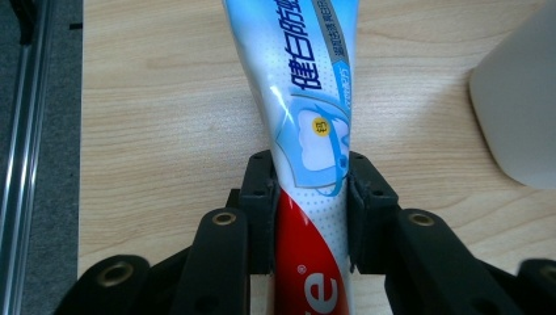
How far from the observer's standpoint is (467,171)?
13.6cm

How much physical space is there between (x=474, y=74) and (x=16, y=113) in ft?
3.589

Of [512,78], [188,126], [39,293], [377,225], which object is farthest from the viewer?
[39,293]

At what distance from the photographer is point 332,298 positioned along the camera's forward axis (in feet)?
0.252

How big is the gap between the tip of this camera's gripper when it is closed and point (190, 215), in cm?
6.0

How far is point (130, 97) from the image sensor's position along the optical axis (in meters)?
0.151

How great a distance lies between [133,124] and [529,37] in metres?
0.177

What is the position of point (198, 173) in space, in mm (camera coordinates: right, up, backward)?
(-39, -8, -141)

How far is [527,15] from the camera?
0.502 feet

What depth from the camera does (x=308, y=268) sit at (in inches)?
3.07

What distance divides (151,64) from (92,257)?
102mm

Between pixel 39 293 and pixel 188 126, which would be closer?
pixel 188 126

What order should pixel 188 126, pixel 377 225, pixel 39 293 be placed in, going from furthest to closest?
pixel 39 293, pixel 188 126, pixel 377 225

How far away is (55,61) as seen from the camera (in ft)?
2.798

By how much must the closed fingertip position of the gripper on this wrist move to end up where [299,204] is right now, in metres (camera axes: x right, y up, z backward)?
(-0.003, -0.006, 0.031)

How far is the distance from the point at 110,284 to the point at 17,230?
968mm

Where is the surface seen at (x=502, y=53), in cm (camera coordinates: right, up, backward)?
(9.4, 4.4, -11.8)

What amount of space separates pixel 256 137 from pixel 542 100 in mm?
115

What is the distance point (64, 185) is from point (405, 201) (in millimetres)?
898

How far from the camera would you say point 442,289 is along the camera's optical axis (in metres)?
0.049

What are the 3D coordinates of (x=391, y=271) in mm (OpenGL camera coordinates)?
(29, -29, -73)

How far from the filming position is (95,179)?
14.2 cm

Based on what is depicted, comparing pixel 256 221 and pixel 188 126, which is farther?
pixel 188 126

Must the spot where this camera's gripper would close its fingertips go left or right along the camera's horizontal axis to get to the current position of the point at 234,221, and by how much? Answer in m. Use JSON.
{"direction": "left", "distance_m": 0.021}

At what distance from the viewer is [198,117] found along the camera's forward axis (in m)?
0.147

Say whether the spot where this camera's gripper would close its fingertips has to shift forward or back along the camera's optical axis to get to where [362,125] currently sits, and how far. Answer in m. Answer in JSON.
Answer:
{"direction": "forward", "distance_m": 0.030}

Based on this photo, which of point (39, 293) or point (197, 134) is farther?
point (39, 293)
